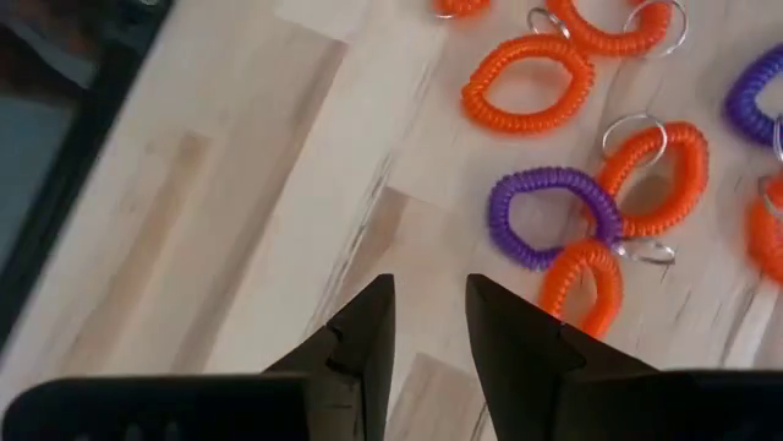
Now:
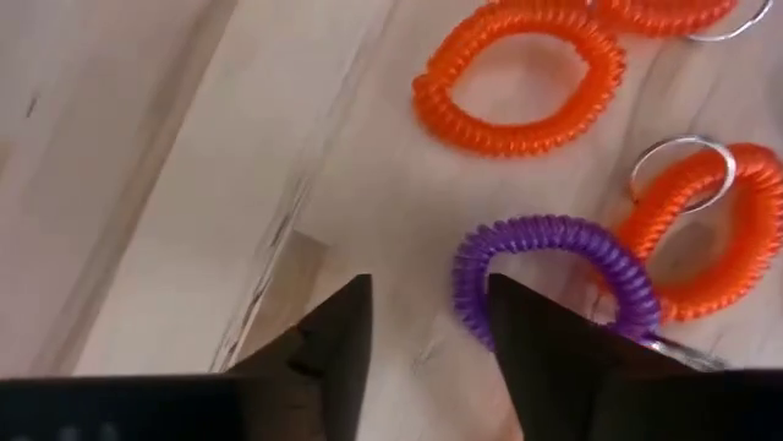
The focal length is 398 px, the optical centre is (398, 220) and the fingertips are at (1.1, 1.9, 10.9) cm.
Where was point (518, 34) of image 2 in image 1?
[526, 58]
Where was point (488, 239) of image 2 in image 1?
[510, 183]
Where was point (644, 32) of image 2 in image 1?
[606, 54]
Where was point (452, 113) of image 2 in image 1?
[486, 108]
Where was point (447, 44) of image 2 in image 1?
[481, 66]
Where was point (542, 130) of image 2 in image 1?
[544, 116]
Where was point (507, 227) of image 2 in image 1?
[522, 175]
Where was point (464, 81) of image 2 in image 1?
[493, 87]
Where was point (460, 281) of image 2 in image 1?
[492, 213]
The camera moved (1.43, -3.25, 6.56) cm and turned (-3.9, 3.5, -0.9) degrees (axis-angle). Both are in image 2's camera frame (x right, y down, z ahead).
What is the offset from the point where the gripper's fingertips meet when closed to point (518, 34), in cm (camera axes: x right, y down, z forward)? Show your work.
Match in image 1: (526, 58)
Lens distortion: small
Corrected for the turn = (526, 58) rotated by (3.9, -3.5, 0.9) degrees = (506, 31)
Parallax in x = 506 - 518 = -12 px
Pixels from centre = 506 - 398 = 108 px
Depth = (focal length × move right - pixels from centre × move ahead) / parallax = (398 × 1.43 - 108 × 6.56) / (-12) = (569.14 - 708.48) / (-12) = -139.34 / (-12) = 11.6 cm
Right of the camera = (x - centre x) × depth / focal length = (518 - 398) × 11.6 / 398 = 3.5 cm
Down from the camera = (y - centre y) × depth / focal length = (34 - 220) × 11.6 / 398 = -5.4 cm
Offset = (right, down, depth) - fingertips = (3.5, -5.4, 11.6) - (1.1, 1.9, 10.9) = (2.4, -7.3, 0.7) cm
Would the fingertips close on that exact spot? no
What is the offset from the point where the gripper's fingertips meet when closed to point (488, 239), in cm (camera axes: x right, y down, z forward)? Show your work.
Match in image 1: (510, 183)
Lens distortion: small
Corrected for the turn = (510, 183) rotated by (3.9, -3.5, 0.9) degrees = (486, 158)
Parallax in y = 158 - 239 = -81 px
Pixels from centre = 158 - 220 = -62 px
Depth = (focal length × move down - pixels from centre × move ahead) / parallax = (398 × (-3.25) - (-62) × 6.56) / (-81) = (-1293.5 - (-406.72)) / (-81) = -886.78 / (-81) = 10.9 cm
Right of the camera = (x - centre x) × depth / focal length = (488 - 398) × 10.9 / 398 = 2.5 cm
Down from the camera = (y - centre y) × depth / focal length = (239 - 220) × 10.9 / 398 = 0.5 cm
Offset = (right, down, depth) - fingertips = (2.5, 0.5, 10.9) - (1.1, 1.9, 10.9) = (1.4, -1.4, 0.0) cm
Would the fingertips close on that exact spot? maybe
